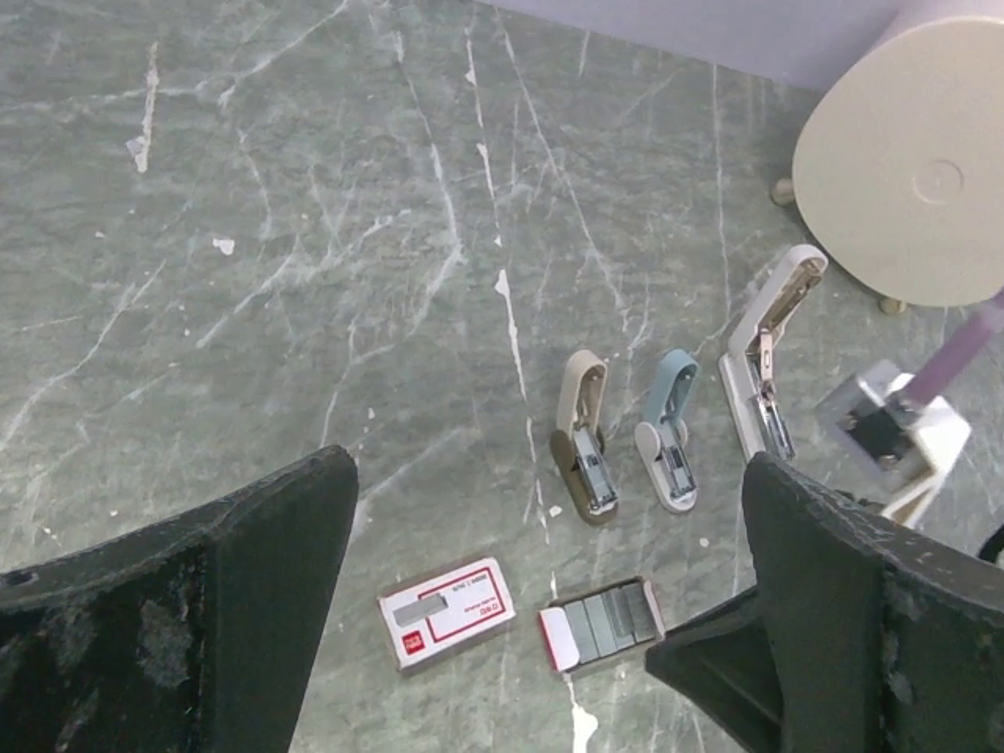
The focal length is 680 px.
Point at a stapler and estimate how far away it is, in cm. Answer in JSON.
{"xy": [661, 432], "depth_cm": 46.6}
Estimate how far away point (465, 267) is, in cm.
47.6
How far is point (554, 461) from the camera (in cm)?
44.5
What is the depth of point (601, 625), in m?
0.407
